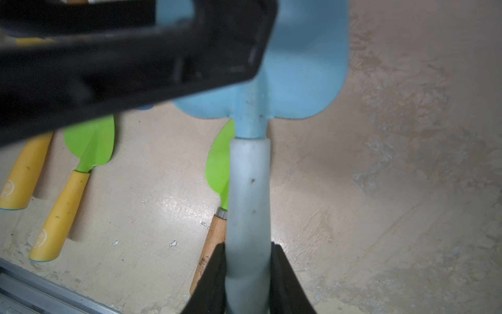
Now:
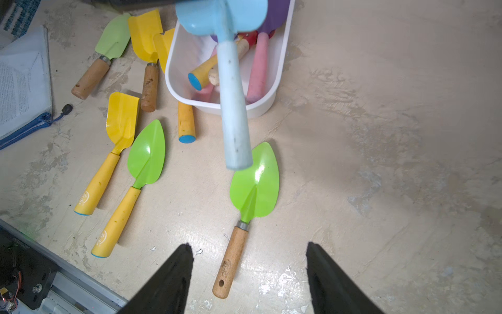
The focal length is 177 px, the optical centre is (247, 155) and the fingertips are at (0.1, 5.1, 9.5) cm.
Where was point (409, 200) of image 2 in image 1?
[423, 176]
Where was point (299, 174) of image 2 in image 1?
[293, 148]
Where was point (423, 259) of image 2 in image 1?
[430, 240]
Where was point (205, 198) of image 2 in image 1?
[175, 181]
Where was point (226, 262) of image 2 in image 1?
[204, 259]
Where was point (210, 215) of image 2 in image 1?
[183, 201]
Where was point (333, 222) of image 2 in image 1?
[333, 204]
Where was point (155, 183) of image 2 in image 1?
[107, 163]
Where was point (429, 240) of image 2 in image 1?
[439, 220]
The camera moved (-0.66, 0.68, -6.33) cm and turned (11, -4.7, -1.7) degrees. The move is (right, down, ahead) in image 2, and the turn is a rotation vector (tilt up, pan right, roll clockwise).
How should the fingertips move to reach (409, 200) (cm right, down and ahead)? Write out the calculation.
In image 1: (423, 176)
Lens distortion: small
With the camera's turn undone = (423, 176) rotated by (-11, 4.7, 1.7) degrees = (463, 222)
Shift in x = 463 - 409 = 54 px
Pixels from centre = 463 - 247 = 216 px
Depth = (focal length * move right - pixels from centre * move ahead) / shift = (177 * (-0.66) - 216 * (-6.33)) / 54 = (-116.82 - (-1367.28)) / 54 = 1250.46 / 54 = 23.2 cm
Right of the camera: about 21.3 cm
Down from the camera: about 5.5 cm
Offset = (right, down, depth) - fingertips = (21.3, 5.5, 23.2) - (0.1, 5.1, 9.5) = (21.2, 0.4, 13.7) cm
Would closing now pinch that exact spot? no
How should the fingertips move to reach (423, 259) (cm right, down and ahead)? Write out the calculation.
In image 1: (430, 240)
Lens distortion: small
With the camera's turn undone = (430, 240) rotated by (-11, 4.7, 1.7) degrees = (488, 307)
Shift in x = 488 - 423 = 65 px
Pixels from centre = 488 - 247 = 241 px
Depth = (focal length * move right - pixels from centre * move ahead) / shift = (177 * (-0.66) - 241 * (-6.33)) / 65 = (-116.82 - (-1525.53)) / 65 = 1408.71 / 65 = 21.7 cm
Right of the camera: about 21.7 cm
Down from the camera: about 12.0 cm
Offset = (right, down, depth) - fingertips = (21.7, 12.0, 21.7) - (0.1, 5.1, 9.5) = (21.6, 6.9, 12.2) cm
Would closing now pinch that exact spot? no
